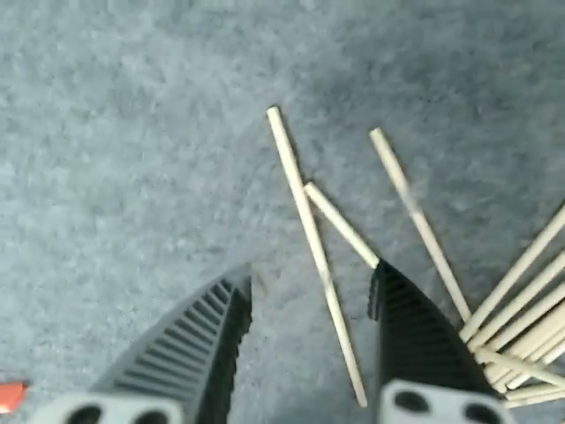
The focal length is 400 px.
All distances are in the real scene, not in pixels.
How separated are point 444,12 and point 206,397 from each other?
16.7 centimetres

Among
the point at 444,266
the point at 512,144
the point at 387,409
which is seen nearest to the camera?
the point at 387,409

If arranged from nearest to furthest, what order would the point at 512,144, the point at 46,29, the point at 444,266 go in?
the point at 46,29
the point at 512,144
the point at 444,266

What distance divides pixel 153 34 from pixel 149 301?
5.28 inches

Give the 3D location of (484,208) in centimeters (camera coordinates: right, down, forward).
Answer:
(10.1, -0.3, 19.9)

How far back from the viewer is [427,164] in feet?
0.621

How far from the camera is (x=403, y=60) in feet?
0.560

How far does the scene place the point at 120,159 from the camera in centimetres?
18.6

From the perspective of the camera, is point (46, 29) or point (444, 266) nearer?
point (46, 29)

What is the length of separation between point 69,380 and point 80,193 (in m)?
0.124

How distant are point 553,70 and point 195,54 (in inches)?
6.12

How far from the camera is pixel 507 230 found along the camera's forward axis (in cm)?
20.4

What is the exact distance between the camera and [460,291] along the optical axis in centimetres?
21.6

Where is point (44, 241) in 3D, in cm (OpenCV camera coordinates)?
(-12.0, 1.4, 20.3)

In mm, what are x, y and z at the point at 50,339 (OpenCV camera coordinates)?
(-132, 72, 228)

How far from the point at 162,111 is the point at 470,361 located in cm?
15.2

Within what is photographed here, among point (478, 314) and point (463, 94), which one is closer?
point (463, 94)

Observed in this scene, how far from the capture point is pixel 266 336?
23.0 cm

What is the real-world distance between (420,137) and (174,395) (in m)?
0.153

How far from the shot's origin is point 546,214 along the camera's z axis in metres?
0.201

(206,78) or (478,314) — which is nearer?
(206,78)

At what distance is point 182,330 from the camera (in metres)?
0.096

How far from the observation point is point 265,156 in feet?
0.611
